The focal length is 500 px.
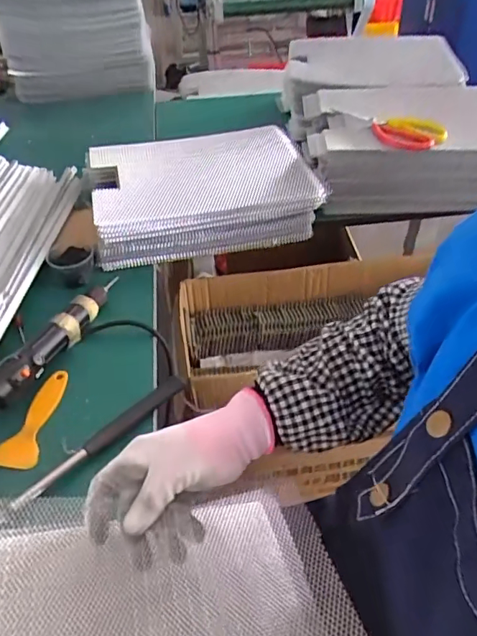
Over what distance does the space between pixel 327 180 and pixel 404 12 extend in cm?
199.1

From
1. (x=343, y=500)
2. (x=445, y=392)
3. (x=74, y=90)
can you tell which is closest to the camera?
(x=445, y=392)

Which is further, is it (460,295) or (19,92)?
(19,92)

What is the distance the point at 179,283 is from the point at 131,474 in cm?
50.4

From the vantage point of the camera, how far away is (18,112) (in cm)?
111.0

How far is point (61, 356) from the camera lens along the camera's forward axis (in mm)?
628

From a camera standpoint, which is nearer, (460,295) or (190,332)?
(460,295)

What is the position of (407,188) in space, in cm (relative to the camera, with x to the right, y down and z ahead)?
(26.0, -19.9, 76.7)

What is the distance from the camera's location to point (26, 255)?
2.342 ft

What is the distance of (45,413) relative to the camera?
21.91 inches

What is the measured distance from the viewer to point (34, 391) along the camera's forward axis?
571mm

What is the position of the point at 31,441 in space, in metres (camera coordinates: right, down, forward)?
(-0.221, 0.132, 0.534)

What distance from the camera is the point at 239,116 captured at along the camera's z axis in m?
1.139

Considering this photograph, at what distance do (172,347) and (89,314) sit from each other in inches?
10.41

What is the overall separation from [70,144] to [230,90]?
44.0cm

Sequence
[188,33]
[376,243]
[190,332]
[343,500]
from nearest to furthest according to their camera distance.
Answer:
1. [343,500]
2. [190,332]
3. [376,243]
4. [188,33]

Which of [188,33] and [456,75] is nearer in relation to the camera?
[456,75]

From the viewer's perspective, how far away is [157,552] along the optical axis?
1.341ft

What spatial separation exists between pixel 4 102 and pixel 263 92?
54.0cm

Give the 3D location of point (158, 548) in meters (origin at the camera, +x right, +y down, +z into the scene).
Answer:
(-0.066, 0.189, 0.410)

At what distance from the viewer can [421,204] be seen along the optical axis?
0.792 meters

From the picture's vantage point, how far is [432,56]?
45.68 inches

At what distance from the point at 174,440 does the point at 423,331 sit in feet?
0.746
